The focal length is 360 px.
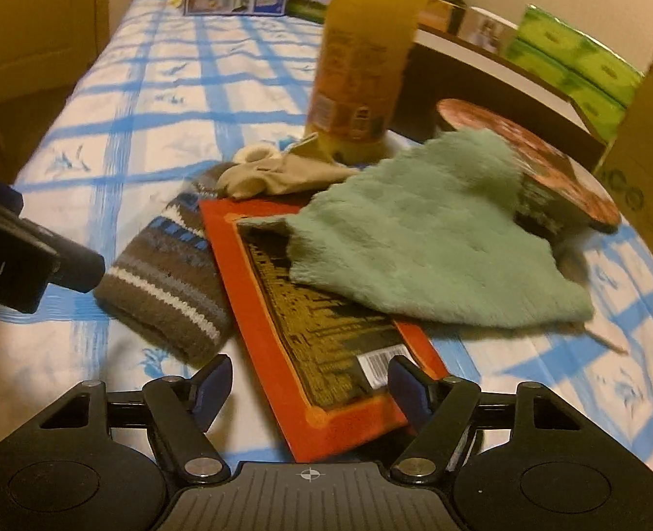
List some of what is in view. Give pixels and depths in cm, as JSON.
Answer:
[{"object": "red flat packet", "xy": [311, 328], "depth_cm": 18.0}, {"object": "lidded bowl", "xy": [549, 167], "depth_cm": 27.5}, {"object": "green fluffy cloth", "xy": [432, 235], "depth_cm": 24.3}]

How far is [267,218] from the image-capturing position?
0.206 metres

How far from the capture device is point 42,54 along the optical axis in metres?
1.142

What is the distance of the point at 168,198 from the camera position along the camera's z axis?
26.1cm

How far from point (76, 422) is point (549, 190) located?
0.318 meters

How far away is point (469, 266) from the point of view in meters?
0.239

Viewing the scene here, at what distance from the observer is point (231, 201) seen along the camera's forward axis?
22.0cm

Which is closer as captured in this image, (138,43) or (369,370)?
(369,370)

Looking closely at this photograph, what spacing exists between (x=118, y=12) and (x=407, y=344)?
6.054 ft

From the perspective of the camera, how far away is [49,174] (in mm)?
252

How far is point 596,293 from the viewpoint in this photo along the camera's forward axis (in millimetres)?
312

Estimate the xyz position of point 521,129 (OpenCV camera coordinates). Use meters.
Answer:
(0.206, -0.143, 0.325)

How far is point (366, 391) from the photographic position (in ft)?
0.548

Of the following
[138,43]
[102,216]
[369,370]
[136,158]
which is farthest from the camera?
[138,43]

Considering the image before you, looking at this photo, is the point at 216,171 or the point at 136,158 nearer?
the point at 216,171

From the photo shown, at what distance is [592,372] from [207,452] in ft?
1.020

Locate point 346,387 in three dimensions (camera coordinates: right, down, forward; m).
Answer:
(0.010, 0.057, 0.164)

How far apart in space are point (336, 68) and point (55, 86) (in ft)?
6.120
